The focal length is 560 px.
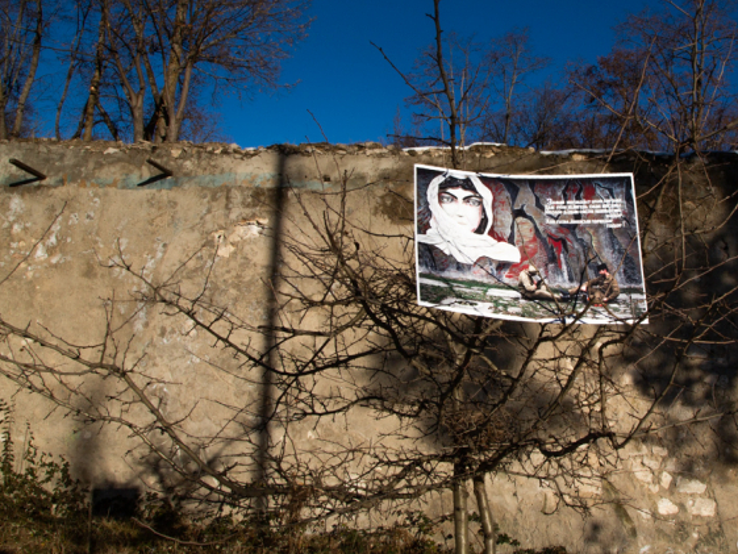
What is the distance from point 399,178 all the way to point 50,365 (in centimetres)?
292

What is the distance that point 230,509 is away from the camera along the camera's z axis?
3.85 m

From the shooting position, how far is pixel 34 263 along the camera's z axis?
14.2 feet

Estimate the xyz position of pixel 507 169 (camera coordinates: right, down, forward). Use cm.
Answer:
(100, -78, 401)

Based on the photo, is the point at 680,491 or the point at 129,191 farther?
the point at 129,191

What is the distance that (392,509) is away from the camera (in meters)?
3.68

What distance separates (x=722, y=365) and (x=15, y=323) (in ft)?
16.6

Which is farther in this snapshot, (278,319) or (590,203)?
(278,319)

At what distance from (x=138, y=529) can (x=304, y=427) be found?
1.29 m

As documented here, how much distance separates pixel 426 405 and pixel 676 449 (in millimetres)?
2169

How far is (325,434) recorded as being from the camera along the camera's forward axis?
386 centimetres

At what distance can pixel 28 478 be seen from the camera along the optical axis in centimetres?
402

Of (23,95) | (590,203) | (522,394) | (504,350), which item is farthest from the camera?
(23,95)

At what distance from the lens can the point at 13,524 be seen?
3803mm

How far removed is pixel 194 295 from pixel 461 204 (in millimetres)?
2520

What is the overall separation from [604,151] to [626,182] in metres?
1.80

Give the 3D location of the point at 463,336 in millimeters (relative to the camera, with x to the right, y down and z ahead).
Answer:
(426, 265, 2496)

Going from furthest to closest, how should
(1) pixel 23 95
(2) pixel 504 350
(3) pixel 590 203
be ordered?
(1) pixel 23 95
(2) pixel 504 350
(3) pixel 590 203

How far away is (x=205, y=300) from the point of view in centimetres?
408

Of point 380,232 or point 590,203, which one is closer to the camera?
point 590,203

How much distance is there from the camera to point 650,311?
1.90m

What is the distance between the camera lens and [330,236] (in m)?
1.91

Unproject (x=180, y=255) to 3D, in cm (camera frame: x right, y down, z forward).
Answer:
(-140, -16, 419)
